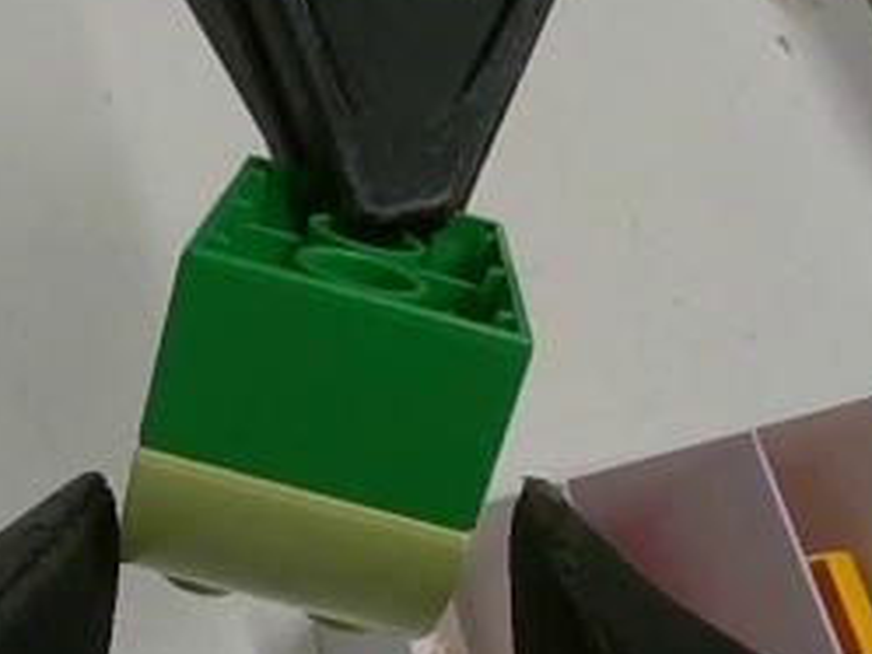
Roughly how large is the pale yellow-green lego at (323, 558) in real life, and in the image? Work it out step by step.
True size ≈ 3.2 cm
Opposite edges: (126, 505), (454, 593)
Size in the image = sqrt((454 - 126)^2 + (593 - 505)^2) = 340 px
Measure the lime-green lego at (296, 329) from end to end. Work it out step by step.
True size ≈ 3.2 cm
Opposite edges: (171, 296), (520, 389)
Size in the image = sqrt((520 - 171)^2 + (389 - 296)^2) = 361 px
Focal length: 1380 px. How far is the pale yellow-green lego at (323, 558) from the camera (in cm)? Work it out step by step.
Distance = focal length * true size / size in the image = 1380 * 3.2 / 340 = 13.0 cm
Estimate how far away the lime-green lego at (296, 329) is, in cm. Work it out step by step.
Distance = focal length * true size / size in the image = 1380 * 3.2 / 361 = 12.2 cm
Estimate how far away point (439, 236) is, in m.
0.154
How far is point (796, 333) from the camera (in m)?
0.565
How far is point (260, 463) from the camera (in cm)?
12.6
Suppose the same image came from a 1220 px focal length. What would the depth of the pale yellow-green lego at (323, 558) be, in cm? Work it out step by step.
Distance = focal length * true size / size in the image = 1220 * 3.2 / 340 = 11.5 cm
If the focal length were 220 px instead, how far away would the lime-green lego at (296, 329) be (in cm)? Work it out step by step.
Distance = focal length * true size / size in the image = 220 * 3.2 / 361 = 2.0 cm
